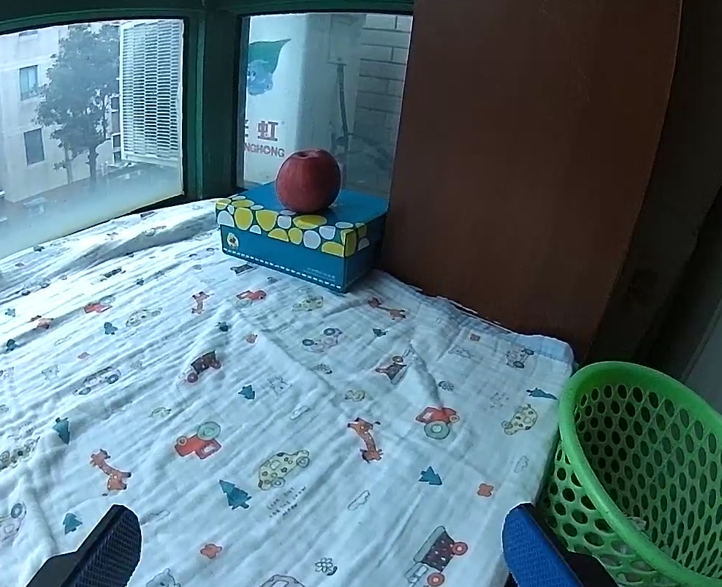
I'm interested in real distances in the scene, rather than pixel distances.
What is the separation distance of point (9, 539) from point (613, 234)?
0.629 metres

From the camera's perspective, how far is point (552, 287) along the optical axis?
1.647ft

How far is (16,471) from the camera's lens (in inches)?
10.61

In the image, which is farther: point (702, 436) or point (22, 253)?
point (22, 253)

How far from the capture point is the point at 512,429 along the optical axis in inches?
15.08

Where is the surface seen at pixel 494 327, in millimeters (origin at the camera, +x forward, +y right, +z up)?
(545, 166, -38)

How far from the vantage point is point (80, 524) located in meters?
0.247

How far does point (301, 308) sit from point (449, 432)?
0.244 m

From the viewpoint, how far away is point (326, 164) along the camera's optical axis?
577 millimetres

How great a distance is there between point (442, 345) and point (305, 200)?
0.253m

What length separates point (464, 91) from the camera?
1.566 ft

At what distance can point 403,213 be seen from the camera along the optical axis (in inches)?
22.71

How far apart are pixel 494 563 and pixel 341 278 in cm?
38.9

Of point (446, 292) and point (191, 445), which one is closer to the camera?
point (191, 445)

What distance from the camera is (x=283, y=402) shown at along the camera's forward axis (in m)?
0.393

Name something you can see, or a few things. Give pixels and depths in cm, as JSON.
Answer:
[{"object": "brown wooden panel", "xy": [532, 105], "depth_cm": 44.2}]

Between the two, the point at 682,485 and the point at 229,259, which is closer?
the point at 682,485

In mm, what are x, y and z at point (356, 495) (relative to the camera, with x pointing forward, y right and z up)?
(308, -2, -148)
